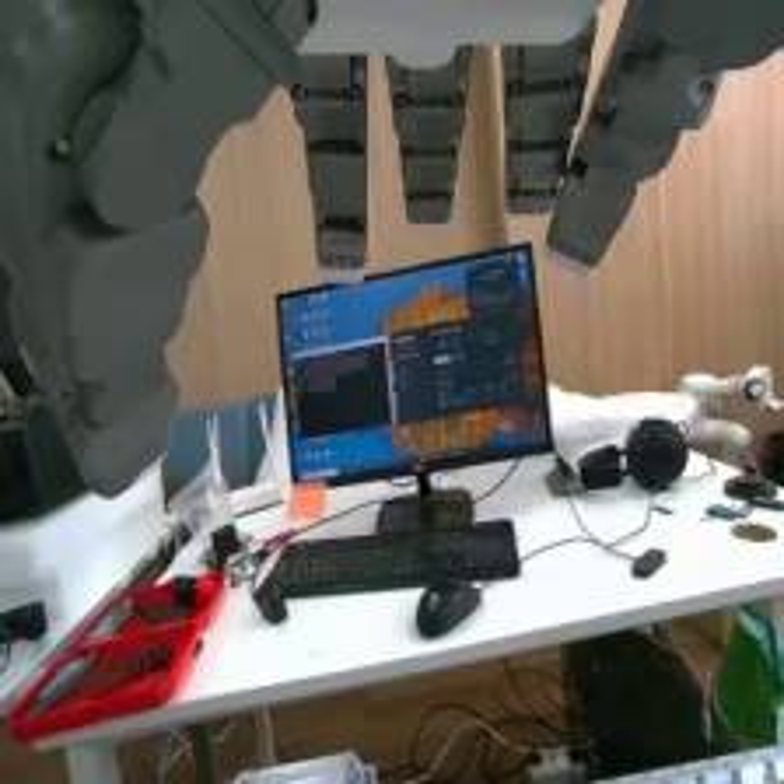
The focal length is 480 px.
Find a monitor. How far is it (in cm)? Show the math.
Pixel: (414, 372)
Endpoints: (283, 393), (544, 365)
Size in the image = √((544 − 283)² + (393 − 365)²) = 262 px
True size ≈ 54.3 cm
Distance = focal length × true size ÷ size in the image = 480 × 54.3 ÷ 262 = 99.5 cm
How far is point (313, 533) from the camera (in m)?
1.033
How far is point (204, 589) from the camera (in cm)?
81.6
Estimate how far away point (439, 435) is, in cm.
98.7
